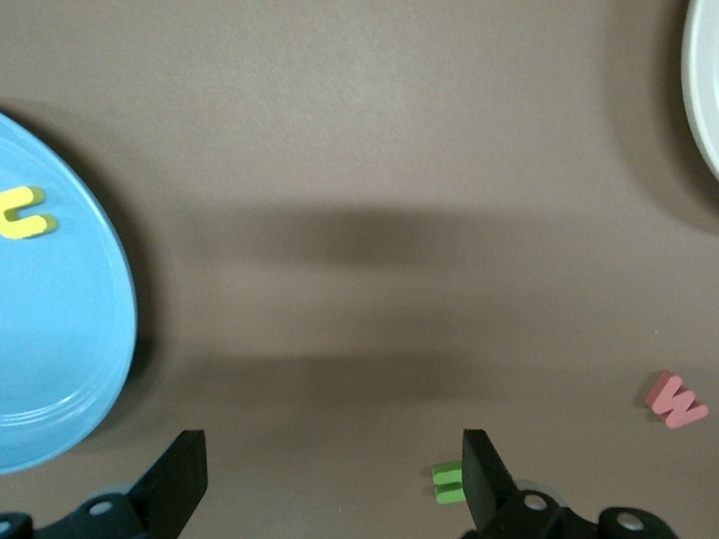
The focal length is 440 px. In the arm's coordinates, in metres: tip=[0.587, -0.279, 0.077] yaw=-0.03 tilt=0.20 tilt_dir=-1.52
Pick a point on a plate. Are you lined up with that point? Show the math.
Plate: at (69, 311)
Where the gripper would land: (341, 341)
Gap right in the picture ≈ -0.145 m
Gap up in the picture ≈ 0.025 m
Picture right, in the arm's axes = (cos(yaw), sin(yaw)) = (cos(-0.03), sin(-0.03)) = (1.000, -0.030)
Picture up, in the arm's axes = (-sin(yaw), cos(yaw)) = (0.030, 1.000)
Move = gap right × picture right + gap up × picture up = -0.145 × (1.000, -0.030) + 0.025 × (0.030, 1.000) = (-0.144, 0.029) m
Target = tip + move = (0.587, -0.279) + (-0.144, 0.029) = (0.443, -0.250) m
Distance to move = √((-0.144)² + 0.029²) = 0.147 m
Lined up (within 0.02 m)? 0.147 ≥ 0.02, so no
